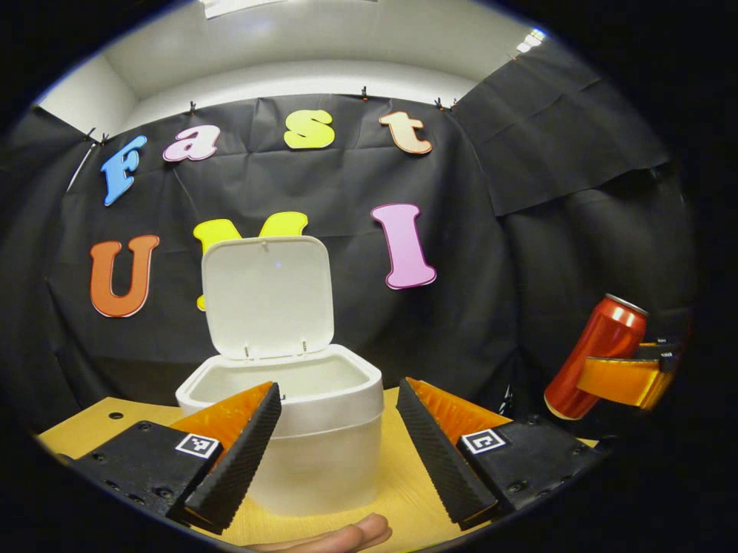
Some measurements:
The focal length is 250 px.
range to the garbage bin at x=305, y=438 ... 15.8cm.
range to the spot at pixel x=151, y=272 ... 50.8cm.
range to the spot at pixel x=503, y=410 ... 75.7cm.
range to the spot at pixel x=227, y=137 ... 67.7cm.
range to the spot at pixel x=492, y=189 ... 78.5cm.
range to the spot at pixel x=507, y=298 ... 77.4cm.
